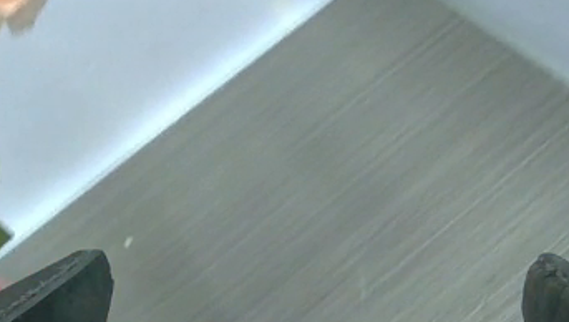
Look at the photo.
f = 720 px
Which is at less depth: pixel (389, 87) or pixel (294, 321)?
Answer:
Pixel (294, 321) is closer.
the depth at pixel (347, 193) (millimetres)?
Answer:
It's roughly 624 mm from the lens.
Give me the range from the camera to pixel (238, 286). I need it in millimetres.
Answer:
The depth is 615 mm.
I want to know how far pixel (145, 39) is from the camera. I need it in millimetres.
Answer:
Roughly 748 mm.
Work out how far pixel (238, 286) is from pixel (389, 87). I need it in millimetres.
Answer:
The distance is about 234 mm.
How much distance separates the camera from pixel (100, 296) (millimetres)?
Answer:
Maybe 149 mm.
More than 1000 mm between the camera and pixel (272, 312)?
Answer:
No.
